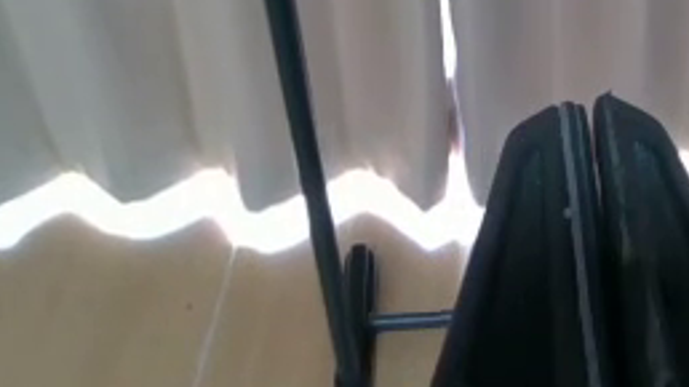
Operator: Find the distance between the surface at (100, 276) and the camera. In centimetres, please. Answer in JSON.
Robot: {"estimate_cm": 121.8}
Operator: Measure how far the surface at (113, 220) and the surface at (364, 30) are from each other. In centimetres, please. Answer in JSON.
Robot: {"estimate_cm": 47.8}
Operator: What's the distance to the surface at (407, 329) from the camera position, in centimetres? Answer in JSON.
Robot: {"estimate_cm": 104.2}
